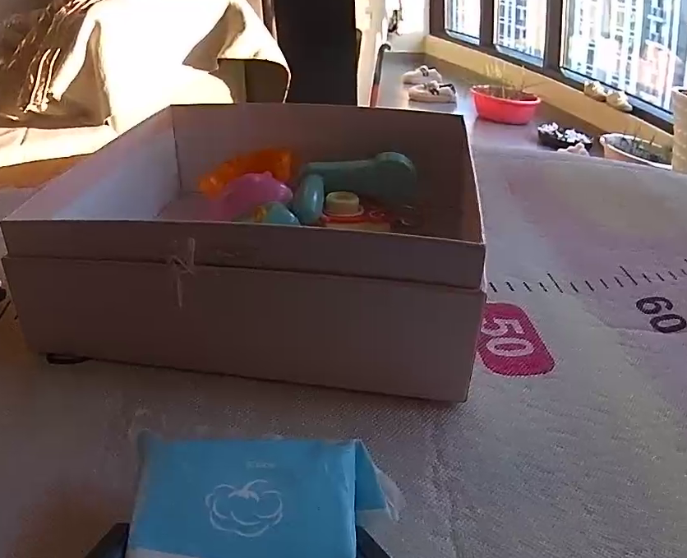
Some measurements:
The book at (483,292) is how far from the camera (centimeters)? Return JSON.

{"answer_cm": null}

